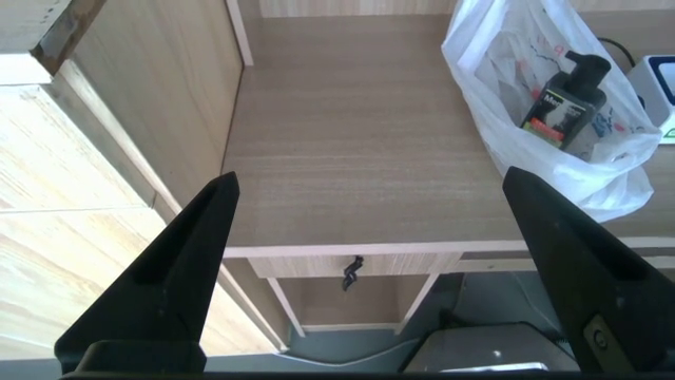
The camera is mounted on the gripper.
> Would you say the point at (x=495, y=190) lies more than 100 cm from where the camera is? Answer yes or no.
no
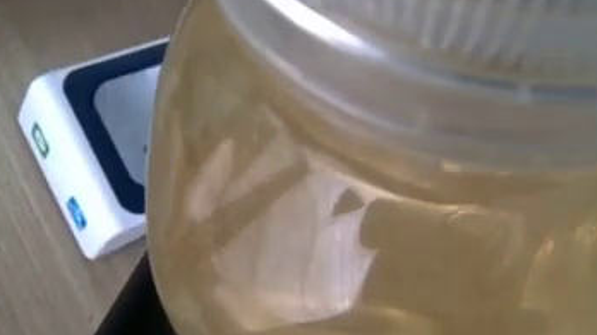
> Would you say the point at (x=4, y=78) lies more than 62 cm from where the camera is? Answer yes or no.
no
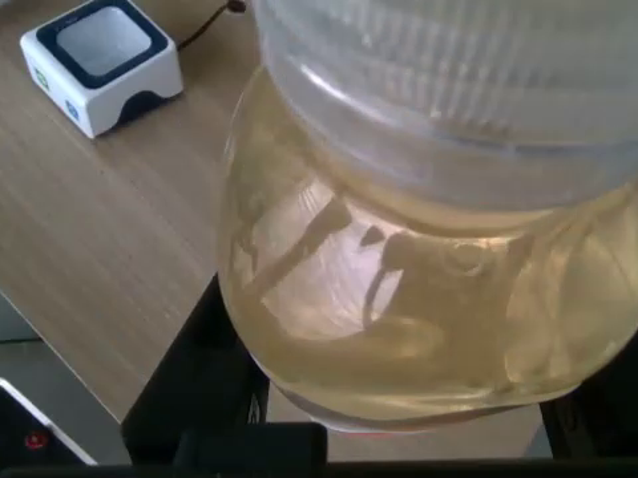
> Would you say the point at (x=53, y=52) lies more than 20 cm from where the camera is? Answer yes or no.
yes
